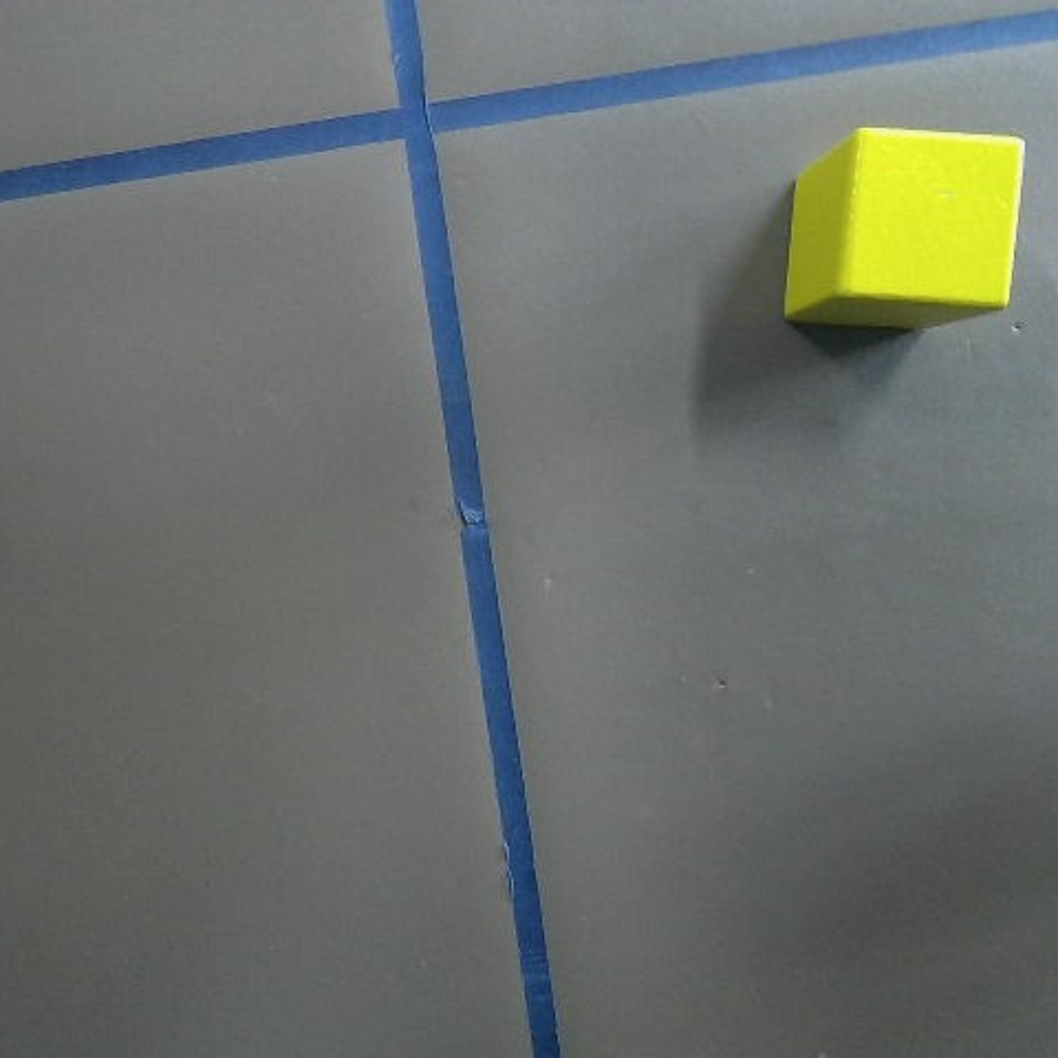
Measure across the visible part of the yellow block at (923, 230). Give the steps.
Physical size ≈ 6.7 cm
Opposite edges: (789, 221), (1018, 237)
Size in the image = √((1018 - 789)² + (237 - 221)²) = 230 px
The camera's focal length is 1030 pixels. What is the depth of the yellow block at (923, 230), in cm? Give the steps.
Distance from the camera = focal length × physical size / size in the image = 1030 × 6.7 / 230 = 30.0 cm
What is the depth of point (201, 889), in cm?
36.0
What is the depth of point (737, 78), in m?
0.335
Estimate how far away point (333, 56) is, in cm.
33.6
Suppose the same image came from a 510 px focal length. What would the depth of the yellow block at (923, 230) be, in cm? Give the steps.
Distance from the camera = focal length × physical size / size in the image = 510 × 6.7 / 230 = 14.9 cm
